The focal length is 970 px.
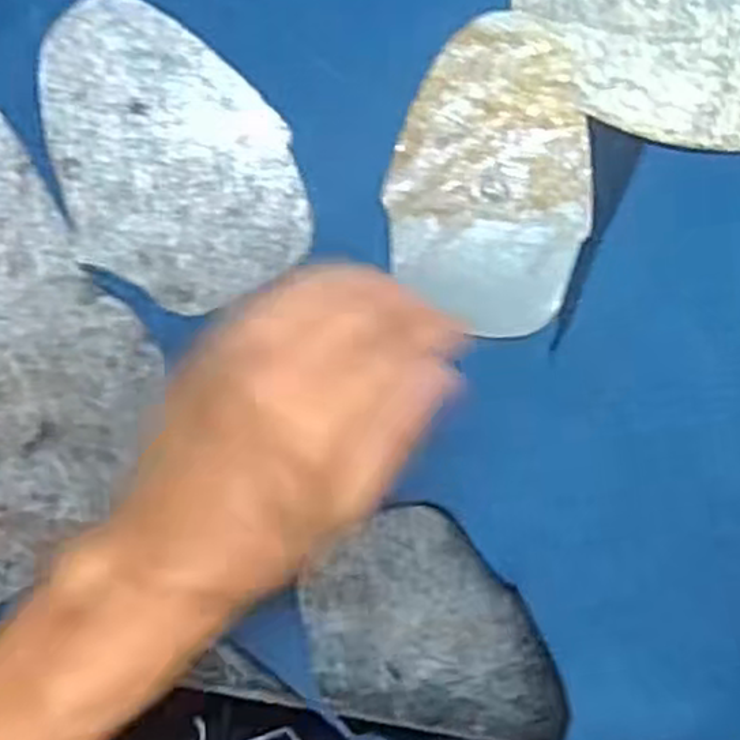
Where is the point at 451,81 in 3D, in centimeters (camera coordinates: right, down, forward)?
(3.8, -13.5, 44.3)

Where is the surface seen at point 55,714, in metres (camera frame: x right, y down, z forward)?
(-0.096, 0.105, 0.327)

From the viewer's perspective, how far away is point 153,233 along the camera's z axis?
45.3cm

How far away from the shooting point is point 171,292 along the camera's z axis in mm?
454

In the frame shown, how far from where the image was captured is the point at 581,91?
0.441 meters

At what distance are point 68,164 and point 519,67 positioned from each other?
0.210 m

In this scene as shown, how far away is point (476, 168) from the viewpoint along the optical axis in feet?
1.464

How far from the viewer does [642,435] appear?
45.4 cm

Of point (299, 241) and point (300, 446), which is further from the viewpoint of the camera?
point (299, 241)

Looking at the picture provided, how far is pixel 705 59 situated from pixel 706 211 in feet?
0.244

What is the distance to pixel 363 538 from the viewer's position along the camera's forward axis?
46.8cm

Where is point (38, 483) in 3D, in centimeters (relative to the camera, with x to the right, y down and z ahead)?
(-14.6, 4.9, 46.0)

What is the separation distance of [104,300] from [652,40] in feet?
0.926

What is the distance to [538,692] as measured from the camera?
470 mm

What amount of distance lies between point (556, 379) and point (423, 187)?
4.32 inches

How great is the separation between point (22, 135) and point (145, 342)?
0.107 meters

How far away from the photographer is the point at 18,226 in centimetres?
45.1

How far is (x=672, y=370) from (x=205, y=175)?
23.7 centimetres

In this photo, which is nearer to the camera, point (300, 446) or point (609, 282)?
point (300, 446)

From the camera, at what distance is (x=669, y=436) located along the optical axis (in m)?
0.453
